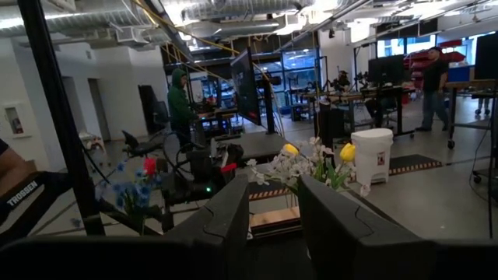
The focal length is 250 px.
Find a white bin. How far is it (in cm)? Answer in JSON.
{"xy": [372, 140], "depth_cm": 274.0}
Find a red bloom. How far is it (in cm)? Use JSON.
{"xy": [149, 163], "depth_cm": 67.8}
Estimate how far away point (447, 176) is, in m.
2.88
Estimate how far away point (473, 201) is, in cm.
231.6
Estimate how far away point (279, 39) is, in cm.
591.7
